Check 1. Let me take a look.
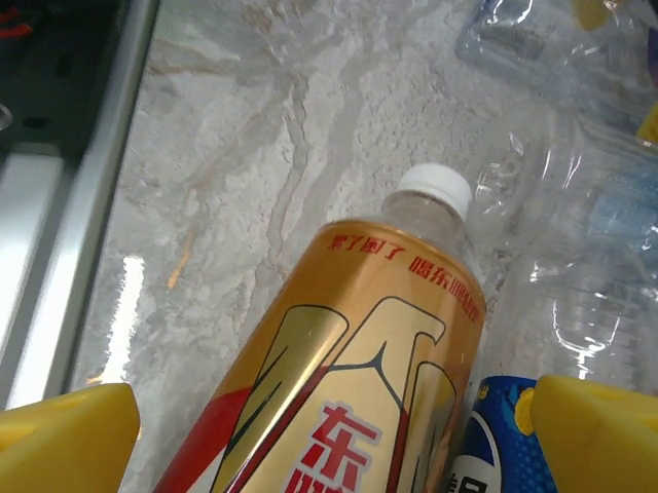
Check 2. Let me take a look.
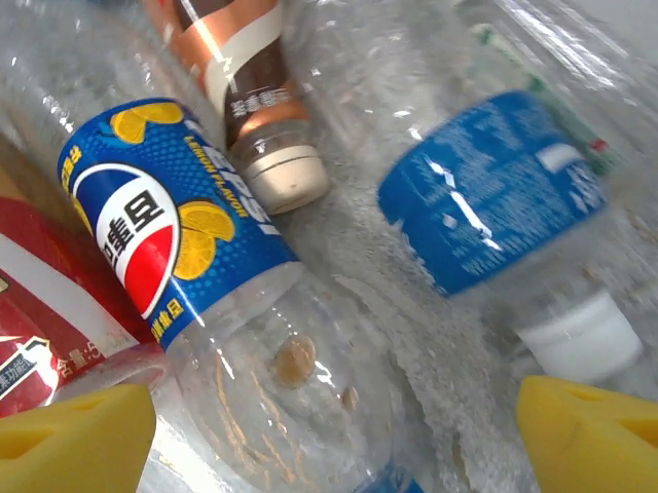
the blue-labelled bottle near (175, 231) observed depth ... 12.3 centimetres
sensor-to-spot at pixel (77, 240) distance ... 15.3 centimetres
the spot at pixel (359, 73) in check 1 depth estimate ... 22.8 centimetres
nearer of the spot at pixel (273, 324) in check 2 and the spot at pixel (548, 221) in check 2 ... the spot at pixel (548, 221) in check 2
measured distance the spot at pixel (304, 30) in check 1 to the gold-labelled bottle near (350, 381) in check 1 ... 21.3 centimetres
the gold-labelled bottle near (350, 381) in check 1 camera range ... 9.6 centimetres
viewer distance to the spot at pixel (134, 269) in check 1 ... 16.2 centimetres
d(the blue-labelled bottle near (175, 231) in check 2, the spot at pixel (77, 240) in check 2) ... 5.8 centimetres
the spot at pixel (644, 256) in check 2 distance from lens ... 16.5 centimetres
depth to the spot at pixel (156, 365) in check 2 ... 15.5 centimetres
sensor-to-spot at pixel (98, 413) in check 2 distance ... 7.5 centimetres
